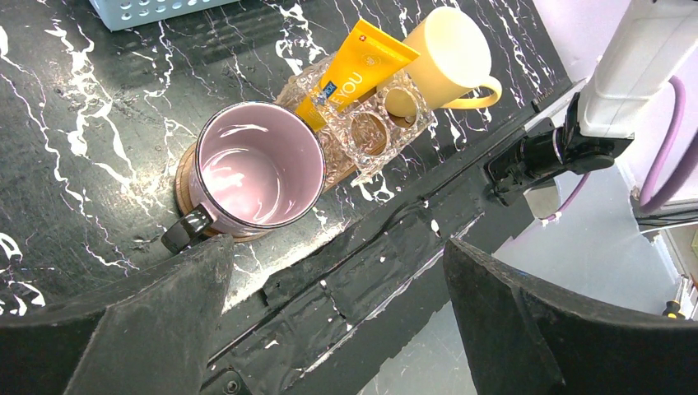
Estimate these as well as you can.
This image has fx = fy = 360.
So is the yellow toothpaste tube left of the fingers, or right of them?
right
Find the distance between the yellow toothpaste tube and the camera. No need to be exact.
Close to 9 in.
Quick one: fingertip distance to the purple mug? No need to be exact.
It's 7 in.
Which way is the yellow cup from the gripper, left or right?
Confirmed: right.
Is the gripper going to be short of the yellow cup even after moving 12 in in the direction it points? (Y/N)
N
